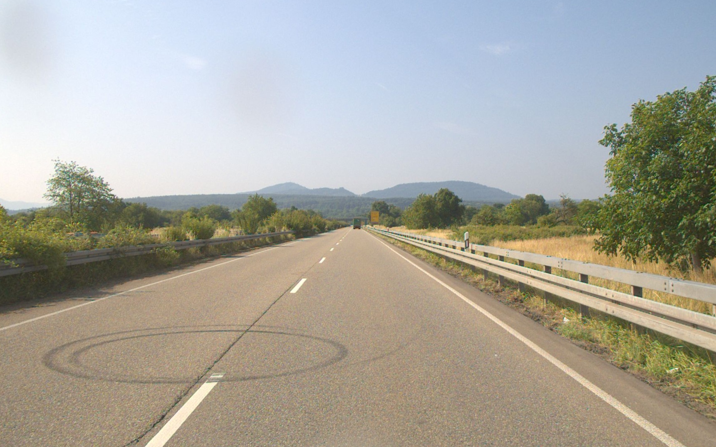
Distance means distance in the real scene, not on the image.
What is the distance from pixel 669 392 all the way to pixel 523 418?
205 centimetres

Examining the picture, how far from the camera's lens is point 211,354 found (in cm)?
799

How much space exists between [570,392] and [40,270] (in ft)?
39.7

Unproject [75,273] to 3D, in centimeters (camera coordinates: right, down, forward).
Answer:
(-697, 117, 1671)

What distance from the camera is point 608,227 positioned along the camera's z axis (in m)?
26.4

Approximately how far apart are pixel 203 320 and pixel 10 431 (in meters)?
5.65

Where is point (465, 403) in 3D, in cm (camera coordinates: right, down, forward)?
(94, 150, 585)

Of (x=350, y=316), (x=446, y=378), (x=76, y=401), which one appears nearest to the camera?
(x=76, y=401)

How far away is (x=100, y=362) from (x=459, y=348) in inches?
166

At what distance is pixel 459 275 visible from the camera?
70.4 feet

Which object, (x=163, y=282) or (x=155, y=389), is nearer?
(x=155, y=389)

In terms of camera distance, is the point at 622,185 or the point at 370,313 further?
the point at 622,185

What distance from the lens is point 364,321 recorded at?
34.8ft

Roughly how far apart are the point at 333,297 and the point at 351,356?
632cm

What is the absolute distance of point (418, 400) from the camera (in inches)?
233

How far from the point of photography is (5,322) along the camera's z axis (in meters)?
10.5

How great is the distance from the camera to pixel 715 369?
6.53 metres

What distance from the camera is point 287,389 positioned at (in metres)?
6.20

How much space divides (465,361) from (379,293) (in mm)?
7234

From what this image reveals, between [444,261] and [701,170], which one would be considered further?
[444,261]

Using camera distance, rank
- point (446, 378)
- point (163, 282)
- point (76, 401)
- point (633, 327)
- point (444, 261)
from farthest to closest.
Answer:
1. point (444, 261)
2. point (163, 282)
3. point (633, 327)
4. point (446, 378)
5. point (76, 401)

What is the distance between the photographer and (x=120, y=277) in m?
19.2

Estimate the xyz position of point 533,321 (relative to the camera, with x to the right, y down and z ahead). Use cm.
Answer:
(280, 149, 1067)
